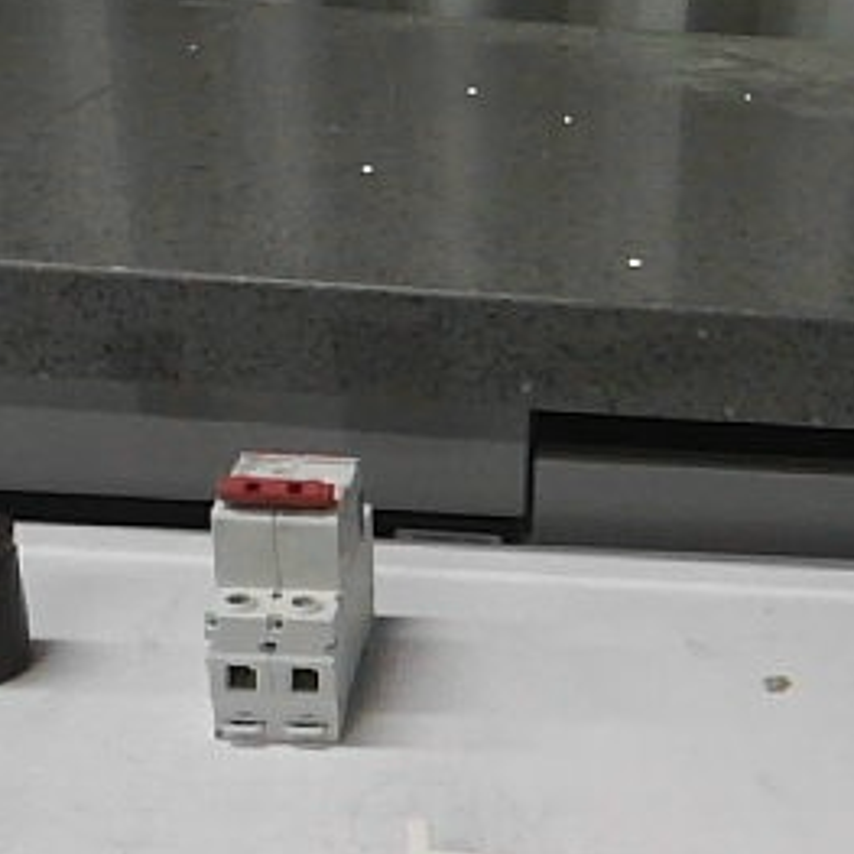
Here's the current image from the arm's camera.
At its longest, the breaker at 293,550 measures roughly 83 mm.
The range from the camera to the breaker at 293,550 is 451 mm.
